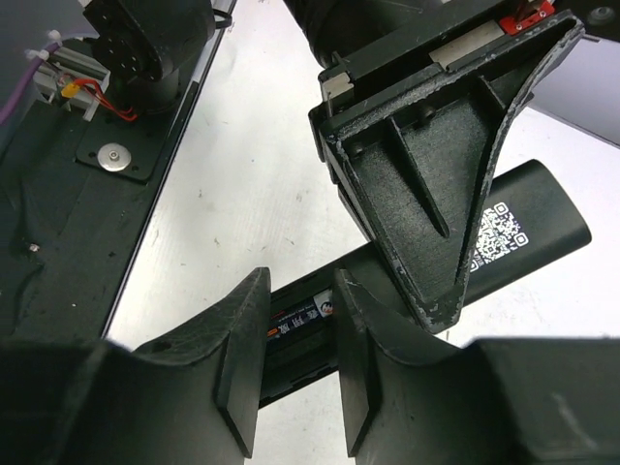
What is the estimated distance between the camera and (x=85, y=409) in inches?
1.29

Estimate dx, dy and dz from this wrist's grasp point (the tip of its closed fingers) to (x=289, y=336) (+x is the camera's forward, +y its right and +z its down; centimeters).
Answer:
(0.4, -0.5, 2.4)

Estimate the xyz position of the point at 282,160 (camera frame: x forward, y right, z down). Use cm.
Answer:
(43.4, -2.9, -8.0)

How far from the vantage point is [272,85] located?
0.460 m

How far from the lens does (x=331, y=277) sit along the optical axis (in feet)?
0.498

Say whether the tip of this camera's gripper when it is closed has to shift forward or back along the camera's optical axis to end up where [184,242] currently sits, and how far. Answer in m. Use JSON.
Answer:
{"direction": "forward", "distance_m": 0.223}

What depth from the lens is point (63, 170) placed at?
353 millimetres

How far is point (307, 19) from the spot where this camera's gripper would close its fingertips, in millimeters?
119

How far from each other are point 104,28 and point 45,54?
142mm

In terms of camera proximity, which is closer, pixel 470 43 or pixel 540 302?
pixel 470 43

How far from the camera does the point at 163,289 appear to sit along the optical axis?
13.94 inches

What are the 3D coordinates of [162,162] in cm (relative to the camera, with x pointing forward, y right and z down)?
(38.7, -14.8, -7.0)

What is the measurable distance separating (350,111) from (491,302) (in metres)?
0.415

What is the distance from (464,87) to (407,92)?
0.93 inches

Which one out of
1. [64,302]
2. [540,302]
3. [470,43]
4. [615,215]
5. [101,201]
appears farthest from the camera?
[615,215]

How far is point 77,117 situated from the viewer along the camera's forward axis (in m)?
0.370

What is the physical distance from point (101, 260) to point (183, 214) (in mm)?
85

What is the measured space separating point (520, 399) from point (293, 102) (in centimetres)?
46.5

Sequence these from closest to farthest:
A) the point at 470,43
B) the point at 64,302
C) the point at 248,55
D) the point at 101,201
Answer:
1. the point at 470,43
2. the point at 64,302
3. the point at 101,201
4. the point at 248,55

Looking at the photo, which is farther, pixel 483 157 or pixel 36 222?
pixel 36 222

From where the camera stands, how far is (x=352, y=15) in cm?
15.8

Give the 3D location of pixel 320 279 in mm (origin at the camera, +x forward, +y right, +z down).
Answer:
(158, 5, 20)

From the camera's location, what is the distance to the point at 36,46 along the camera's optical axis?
1.245 feet

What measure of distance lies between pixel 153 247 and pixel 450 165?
0.980ft

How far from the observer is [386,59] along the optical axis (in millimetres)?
136

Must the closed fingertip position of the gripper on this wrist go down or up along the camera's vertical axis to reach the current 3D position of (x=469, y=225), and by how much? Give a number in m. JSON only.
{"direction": "up", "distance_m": 0.021}

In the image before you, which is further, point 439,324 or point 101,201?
point 101,201
